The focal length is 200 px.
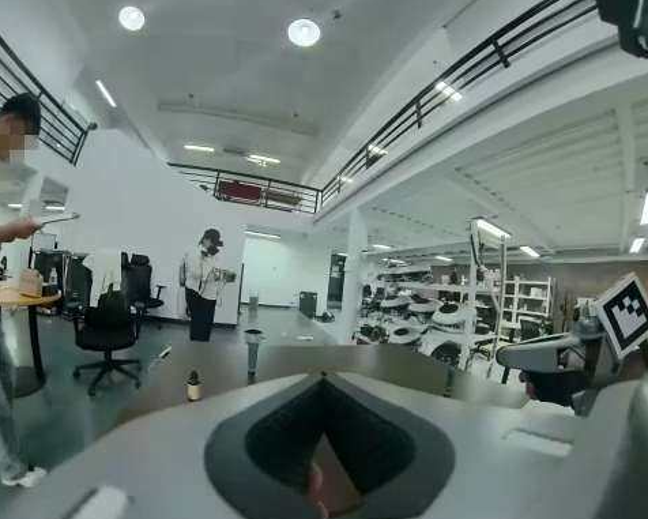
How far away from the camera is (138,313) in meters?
1.391

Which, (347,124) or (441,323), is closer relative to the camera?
(441,323)

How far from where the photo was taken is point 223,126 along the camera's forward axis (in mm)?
5943

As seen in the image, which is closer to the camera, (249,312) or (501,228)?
(501,228)

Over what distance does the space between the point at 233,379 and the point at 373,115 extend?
5.539 m

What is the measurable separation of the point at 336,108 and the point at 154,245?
5.226 m

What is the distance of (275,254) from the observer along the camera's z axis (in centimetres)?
605.3

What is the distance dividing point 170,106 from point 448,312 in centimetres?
835.6

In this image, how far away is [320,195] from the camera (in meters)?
6.073

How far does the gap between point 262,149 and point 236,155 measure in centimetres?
101.7

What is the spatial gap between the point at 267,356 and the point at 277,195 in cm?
540.9

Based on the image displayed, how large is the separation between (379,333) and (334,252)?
4464mm

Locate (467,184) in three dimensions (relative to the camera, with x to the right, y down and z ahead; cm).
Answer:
(181.4, -97.7, 225.7)

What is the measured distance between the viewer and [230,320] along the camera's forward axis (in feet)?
11.393

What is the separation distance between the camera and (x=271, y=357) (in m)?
0.761

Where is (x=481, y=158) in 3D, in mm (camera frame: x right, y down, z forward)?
(1757, -1163, 1887)

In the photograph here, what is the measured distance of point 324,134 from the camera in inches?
232.37

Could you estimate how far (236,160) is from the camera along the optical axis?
24.652 feet

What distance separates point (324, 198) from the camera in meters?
5.959

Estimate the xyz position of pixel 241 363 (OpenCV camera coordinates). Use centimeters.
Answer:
(-30.0, 37.3, 66.2)

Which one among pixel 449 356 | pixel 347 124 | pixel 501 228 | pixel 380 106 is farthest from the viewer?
pixel 347 124

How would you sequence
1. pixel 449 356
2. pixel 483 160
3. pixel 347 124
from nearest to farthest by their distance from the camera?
pixel 449 356, pixel 483 160, pixel 347 124

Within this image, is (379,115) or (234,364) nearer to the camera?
(234,364)
